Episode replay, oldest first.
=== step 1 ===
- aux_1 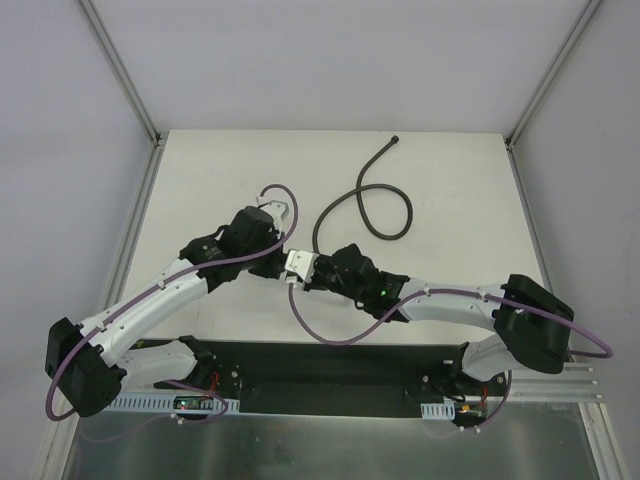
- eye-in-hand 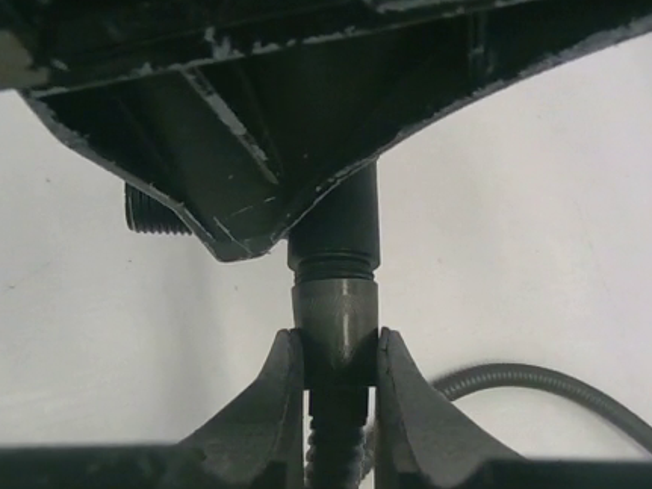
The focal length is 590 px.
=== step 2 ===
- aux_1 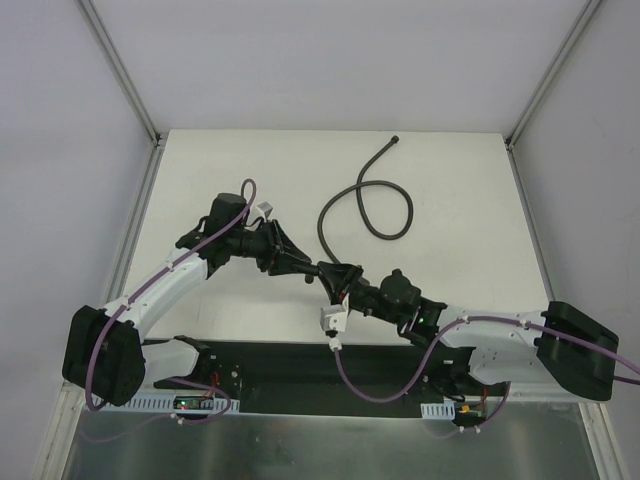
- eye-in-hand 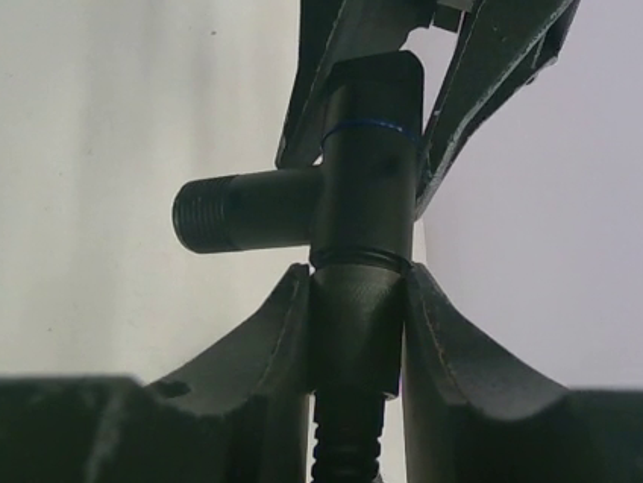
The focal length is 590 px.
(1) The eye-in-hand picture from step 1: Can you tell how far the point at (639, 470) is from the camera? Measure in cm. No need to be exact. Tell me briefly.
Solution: 3 cm, roughly.
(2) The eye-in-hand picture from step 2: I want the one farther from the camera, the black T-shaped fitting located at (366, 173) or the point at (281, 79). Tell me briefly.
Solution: The point at (281, 79) is further away.
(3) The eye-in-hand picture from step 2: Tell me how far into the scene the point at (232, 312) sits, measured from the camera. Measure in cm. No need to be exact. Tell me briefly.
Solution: About 39 cm.
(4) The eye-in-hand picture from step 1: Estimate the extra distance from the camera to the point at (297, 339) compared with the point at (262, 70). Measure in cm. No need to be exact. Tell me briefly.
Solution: That's about 4 cm.
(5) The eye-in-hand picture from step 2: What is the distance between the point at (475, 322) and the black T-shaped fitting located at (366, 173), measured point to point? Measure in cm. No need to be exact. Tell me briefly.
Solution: ~62 cm
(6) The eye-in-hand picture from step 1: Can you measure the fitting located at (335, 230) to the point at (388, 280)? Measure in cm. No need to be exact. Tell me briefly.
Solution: The distance is about 20 cm.
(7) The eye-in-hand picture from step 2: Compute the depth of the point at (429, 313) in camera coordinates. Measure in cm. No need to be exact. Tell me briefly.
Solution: It's roughly 11 cm from the lens.
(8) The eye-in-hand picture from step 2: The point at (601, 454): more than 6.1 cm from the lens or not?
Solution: No
